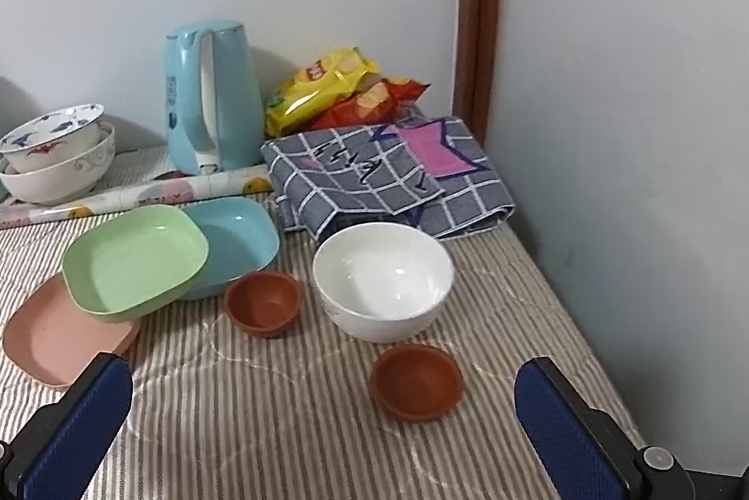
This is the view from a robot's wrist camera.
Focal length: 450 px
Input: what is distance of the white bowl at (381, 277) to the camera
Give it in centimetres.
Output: 43.5 centimetres
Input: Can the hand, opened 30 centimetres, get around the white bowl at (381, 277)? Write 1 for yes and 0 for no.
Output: 1
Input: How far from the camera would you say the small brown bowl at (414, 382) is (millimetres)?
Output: 342 millimetres
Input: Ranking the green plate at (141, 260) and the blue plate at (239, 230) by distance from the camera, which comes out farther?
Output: The blue plate
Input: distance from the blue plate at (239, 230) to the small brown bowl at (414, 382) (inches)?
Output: 10.8 inches
